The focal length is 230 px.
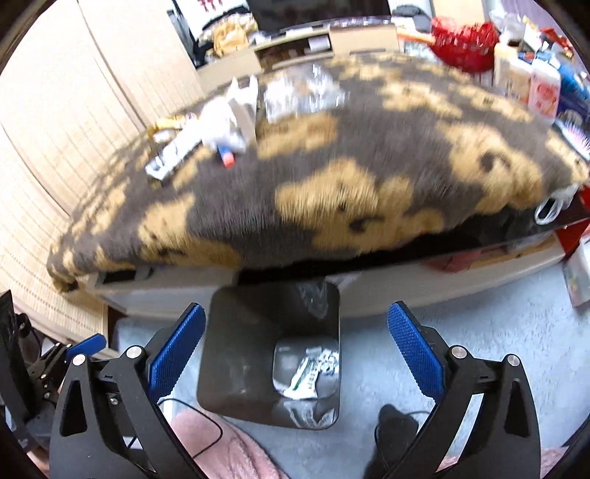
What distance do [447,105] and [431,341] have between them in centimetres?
26.8

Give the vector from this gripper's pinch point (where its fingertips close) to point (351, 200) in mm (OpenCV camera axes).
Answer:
(40, -67, 29)

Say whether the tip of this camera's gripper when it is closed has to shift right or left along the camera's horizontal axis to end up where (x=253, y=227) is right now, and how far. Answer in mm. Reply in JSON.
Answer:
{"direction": "left", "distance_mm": 34}

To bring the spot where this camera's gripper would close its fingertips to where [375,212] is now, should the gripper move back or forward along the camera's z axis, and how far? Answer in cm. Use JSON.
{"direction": "forward", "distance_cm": 3.5}

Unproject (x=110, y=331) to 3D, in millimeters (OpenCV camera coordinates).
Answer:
(-704, 342, 604)

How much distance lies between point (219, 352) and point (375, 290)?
0.302 meters

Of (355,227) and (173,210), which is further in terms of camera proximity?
(173,210)

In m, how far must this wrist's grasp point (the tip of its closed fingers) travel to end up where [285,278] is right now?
0.202

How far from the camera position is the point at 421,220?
0.170 m

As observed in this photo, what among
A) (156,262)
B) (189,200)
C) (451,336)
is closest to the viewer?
(189,200)

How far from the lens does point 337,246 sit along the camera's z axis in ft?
0.668

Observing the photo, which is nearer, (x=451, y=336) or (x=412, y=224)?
(x=412, y=224)

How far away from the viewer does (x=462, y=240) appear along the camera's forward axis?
282 millimetres

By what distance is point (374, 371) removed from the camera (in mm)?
395

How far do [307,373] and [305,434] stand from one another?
150 mm

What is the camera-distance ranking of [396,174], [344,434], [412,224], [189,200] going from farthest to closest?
1. [344,434]
2. [189,200]
3. [412,224]
4. [396,174]

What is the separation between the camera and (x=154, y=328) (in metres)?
0.587

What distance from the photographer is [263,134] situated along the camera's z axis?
9.35 inches

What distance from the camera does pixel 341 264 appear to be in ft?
1.041

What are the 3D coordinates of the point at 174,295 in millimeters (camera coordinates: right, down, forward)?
(-238, 106, 399)

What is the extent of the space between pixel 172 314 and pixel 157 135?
463mm

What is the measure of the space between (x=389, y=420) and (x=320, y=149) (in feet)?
1.597

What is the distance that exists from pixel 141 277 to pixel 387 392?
562mm

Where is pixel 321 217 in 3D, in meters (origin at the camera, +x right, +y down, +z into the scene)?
(0.020, -0.019, 0.171)

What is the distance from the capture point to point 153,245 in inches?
8.16

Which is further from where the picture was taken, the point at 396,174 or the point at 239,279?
the point at 239,279

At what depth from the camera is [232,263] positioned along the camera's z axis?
0.234 meters
